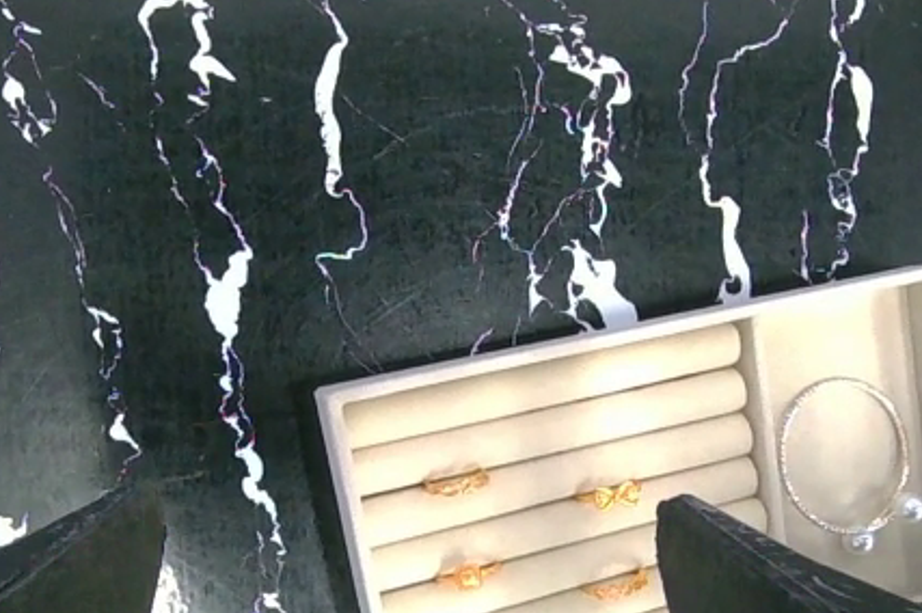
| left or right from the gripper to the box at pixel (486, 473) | right |
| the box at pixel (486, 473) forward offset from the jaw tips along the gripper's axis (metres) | 0.08 |
